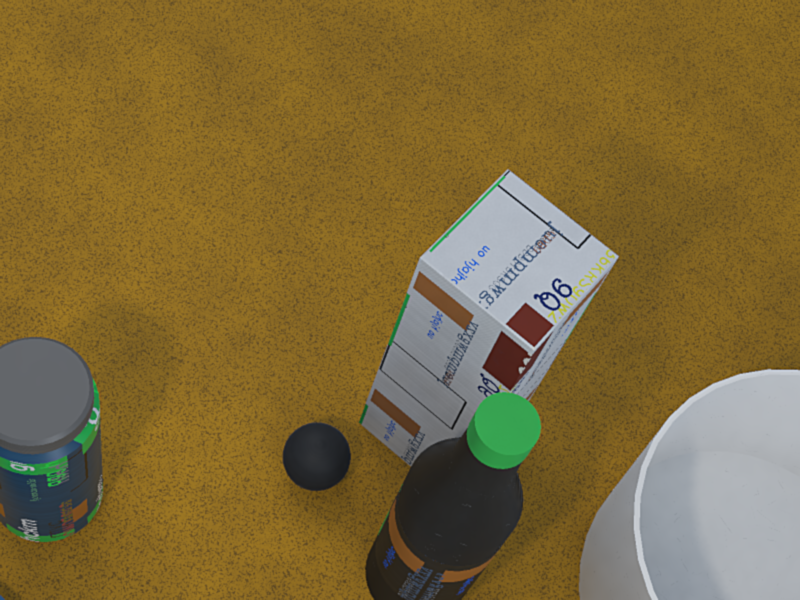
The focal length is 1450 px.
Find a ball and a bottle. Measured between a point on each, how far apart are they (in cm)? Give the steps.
Ball: pixel (316, 456), depth ≈ 82.5 cm
Bottle: pixel (455, 506), depth ≈ 68.8 cm
Offset across the image ≈ 7.4 cm
Depth offset = 82.5 − 68.8 = 13.7 cm
Distance = √(offset across the image² + depth offset²) = √(7.4² + 13.7²) = 15.6 cm
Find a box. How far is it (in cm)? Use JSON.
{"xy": [483, 316], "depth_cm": 69.4}
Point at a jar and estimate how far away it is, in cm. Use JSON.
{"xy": [48, 440], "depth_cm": 68.9}
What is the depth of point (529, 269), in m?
0.702
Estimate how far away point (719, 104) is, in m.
1.039
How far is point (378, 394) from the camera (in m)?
0.833
